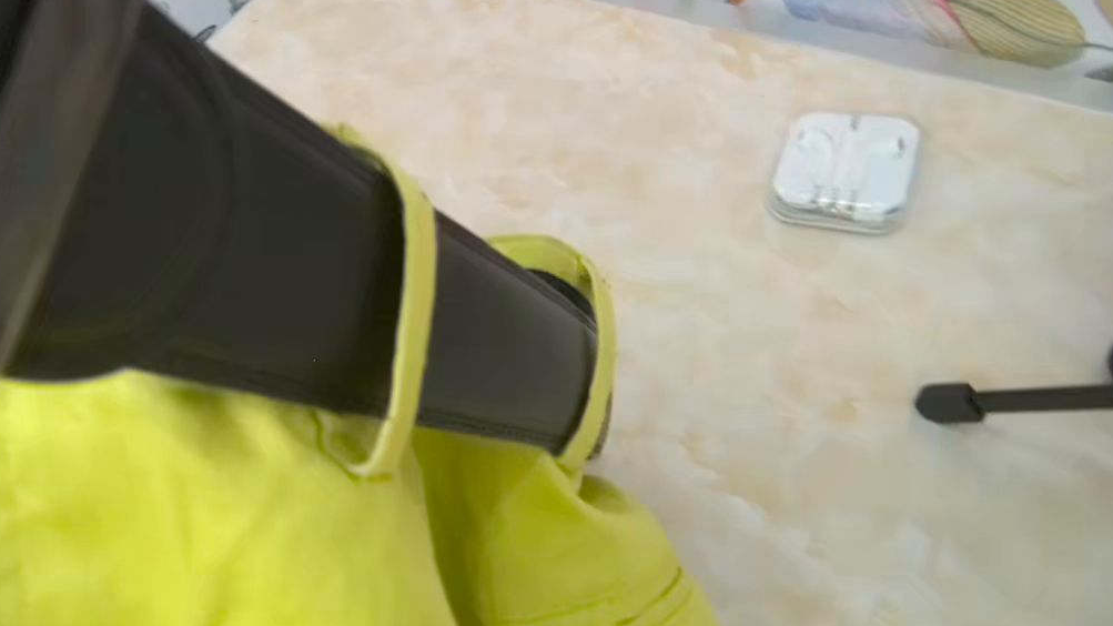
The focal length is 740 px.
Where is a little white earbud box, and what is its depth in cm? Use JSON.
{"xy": [845, 173], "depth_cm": 35.0}
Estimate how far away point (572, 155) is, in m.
0.43
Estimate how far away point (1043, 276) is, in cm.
31.1
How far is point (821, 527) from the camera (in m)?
0.29
